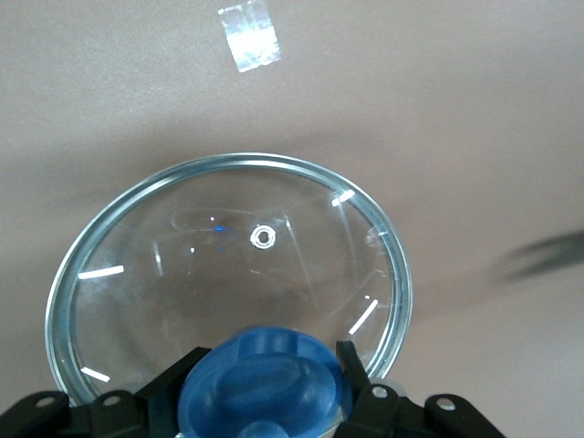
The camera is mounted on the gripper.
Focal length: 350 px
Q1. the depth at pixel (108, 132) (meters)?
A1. 0.177

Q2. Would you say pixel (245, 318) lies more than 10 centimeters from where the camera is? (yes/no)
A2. yes

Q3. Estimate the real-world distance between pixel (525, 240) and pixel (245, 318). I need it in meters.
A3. 0.222

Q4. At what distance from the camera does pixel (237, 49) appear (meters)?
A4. 0.181

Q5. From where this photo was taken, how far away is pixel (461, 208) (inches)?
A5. 9.8

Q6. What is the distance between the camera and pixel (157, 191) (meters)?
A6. 0.184

